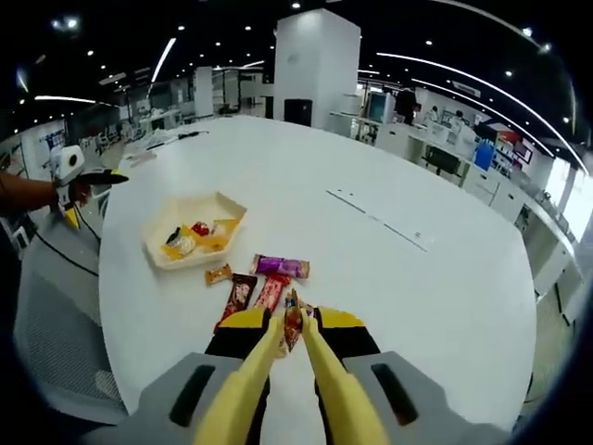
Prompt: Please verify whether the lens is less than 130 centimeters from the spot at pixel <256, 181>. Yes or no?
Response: yes

